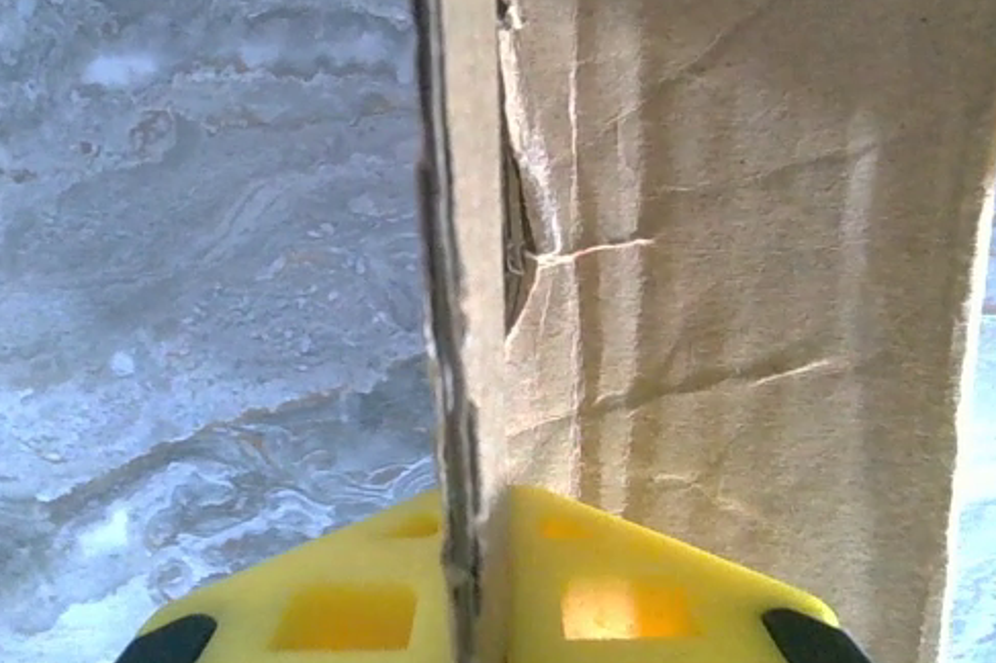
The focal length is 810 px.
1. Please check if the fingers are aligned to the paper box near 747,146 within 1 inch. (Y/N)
N
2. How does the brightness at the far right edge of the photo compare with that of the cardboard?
Much brighter, nearly washed out
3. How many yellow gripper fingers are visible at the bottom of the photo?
There are two yellow gripper fingers.
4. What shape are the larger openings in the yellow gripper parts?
The larger openings are roughly rectangular.
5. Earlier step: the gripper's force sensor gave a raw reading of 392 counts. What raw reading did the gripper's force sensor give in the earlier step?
The force sensor gave a raw reading of 392 counts.
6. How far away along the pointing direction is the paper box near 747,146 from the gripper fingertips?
5.1 inches
